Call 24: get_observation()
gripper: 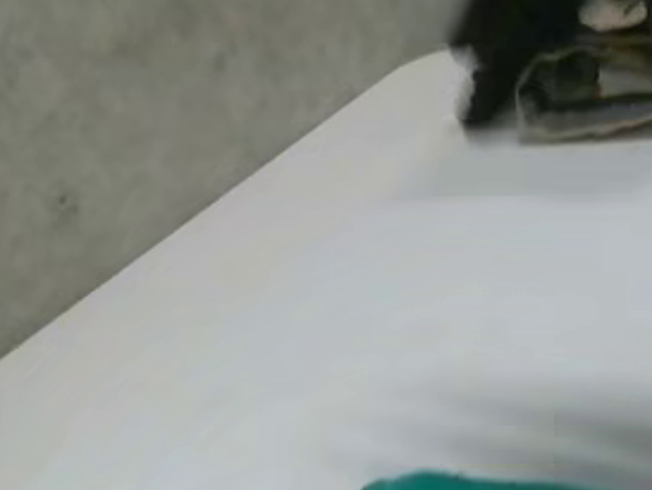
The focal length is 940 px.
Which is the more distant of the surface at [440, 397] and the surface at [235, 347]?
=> the surface at [235, 347]
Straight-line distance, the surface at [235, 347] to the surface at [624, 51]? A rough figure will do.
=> approx. 31 cm
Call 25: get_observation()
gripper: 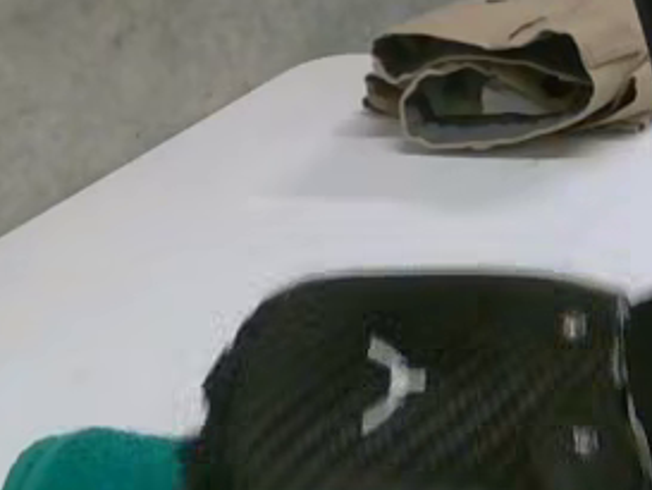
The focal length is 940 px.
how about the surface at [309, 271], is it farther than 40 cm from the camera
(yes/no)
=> yes
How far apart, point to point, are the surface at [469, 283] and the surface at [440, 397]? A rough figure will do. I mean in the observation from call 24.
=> approx. 10 cm
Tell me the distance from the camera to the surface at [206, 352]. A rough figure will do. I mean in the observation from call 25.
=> approx. 50 cm
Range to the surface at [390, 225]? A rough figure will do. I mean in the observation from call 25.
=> approx. 58 cm
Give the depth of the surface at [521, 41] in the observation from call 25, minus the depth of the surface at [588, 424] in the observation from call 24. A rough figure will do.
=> 20 cm
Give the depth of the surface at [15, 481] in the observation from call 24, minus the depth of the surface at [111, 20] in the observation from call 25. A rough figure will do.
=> -29 cm
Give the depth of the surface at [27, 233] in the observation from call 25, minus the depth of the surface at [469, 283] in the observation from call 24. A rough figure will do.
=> 22 cm
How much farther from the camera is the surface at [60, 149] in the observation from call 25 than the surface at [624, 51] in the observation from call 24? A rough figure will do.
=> 18 cm
